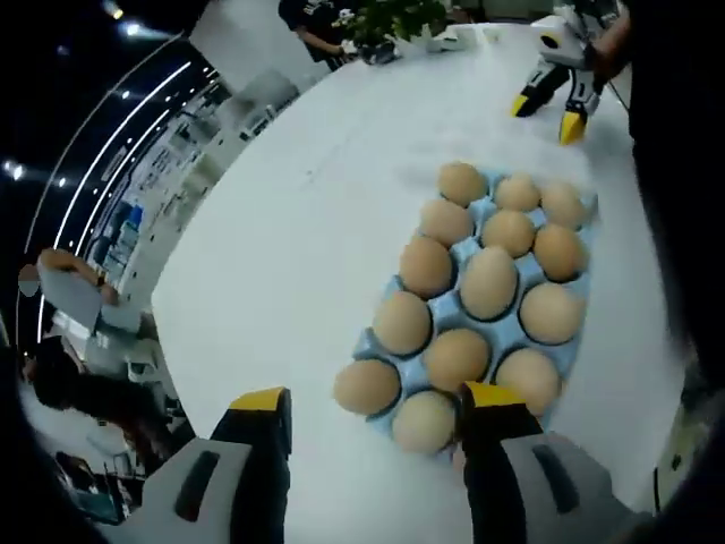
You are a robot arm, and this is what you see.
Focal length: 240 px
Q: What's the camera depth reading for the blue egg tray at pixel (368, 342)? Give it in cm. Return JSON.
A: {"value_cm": 17.2}
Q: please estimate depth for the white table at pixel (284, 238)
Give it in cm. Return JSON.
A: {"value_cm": 33.9}
